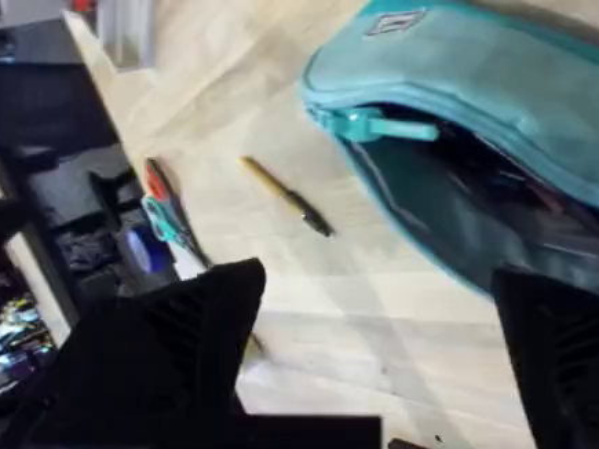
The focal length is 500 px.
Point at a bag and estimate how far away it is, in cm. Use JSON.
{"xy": [534, 146], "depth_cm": 18.9}
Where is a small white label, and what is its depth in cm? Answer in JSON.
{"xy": [393, 22], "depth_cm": 27.7}
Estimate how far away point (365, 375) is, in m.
0.552
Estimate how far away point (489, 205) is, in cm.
26.4
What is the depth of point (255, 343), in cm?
73.2
